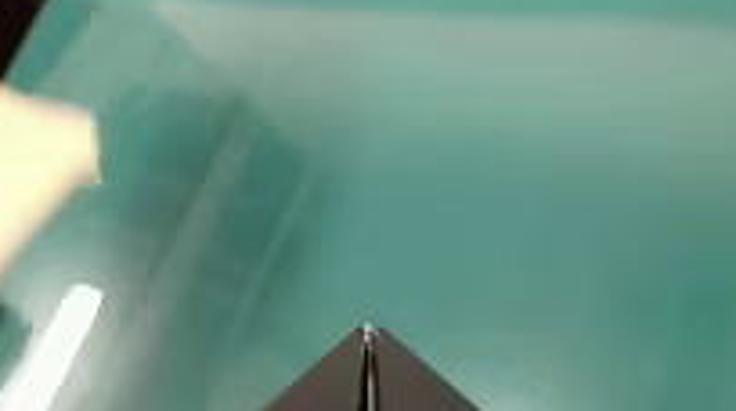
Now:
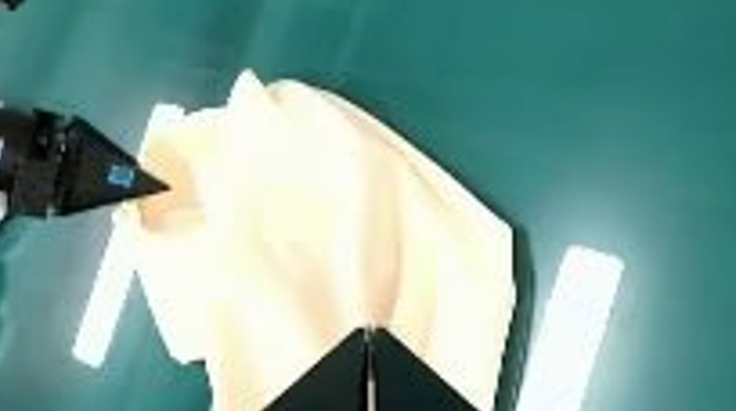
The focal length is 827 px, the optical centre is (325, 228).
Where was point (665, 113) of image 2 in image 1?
[604, 368]
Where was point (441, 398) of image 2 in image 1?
on the gripper
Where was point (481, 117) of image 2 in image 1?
[448, 352]
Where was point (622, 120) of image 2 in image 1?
[568, 369]
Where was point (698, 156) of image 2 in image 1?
[631, 407]
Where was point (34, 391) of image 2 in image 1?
out of view
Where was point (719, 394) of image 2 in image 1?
out of view
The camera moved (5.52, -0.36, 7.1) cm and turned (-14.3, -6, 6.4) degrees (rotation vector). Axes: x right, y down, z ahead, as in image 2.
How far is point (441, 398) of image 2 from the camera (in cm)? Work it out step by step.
In image 1: it moves with the camera, so can't triangulate
Depth by eye ≈ 13.2 cm
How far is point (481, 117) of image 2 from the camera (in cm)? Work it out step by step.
In image 1: (448, 352)
Lens distortion: small
Corrected for the turn = (448, 352) rotated by (14.3, 6, -6.4) degrees = (540, 125)
Disparity in x = 540 - 481 = 59 px
Pixels from centre = 540 - 325 = 215 px
Depth = (focal length · move right - pixels from centre · move ahead) / disparity = (827 · 5.52 - 215 · 7.1) / 59 = (4565.04 - 1526.5) / 59 = 3038.54 / 59 = 51.5 cm
